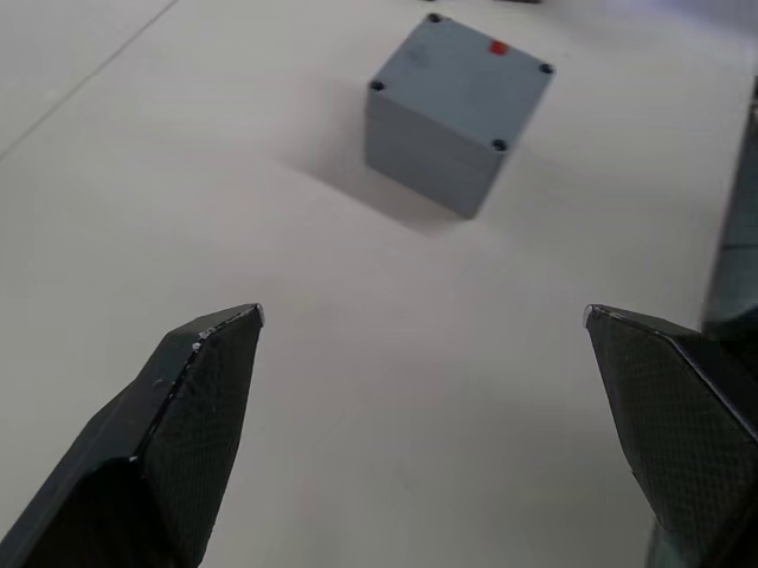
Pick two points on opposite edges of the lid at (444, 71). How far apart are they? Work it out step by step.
True span ≈ 7.6 cm
Opposite edges: (396, 50), (532, 110)
Span in pixels = √((532 − 396)² + (110 − 50)²) = 149 px
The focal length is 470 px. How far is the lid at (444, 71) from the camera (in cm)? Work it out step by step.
Depth = focal length × true span / span in pixels = 470 × 7.6 / 149 = 24.0 cm
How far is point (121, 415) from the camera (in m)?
0.06
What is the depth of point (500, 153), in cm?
21.7
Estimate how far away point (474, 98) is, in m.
0.23
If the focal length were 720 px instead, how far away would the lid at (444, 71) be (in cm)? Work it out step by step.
Depth = focal length × true span / span in pixels = 720 × 7.6 / 149 = 36.7 cm
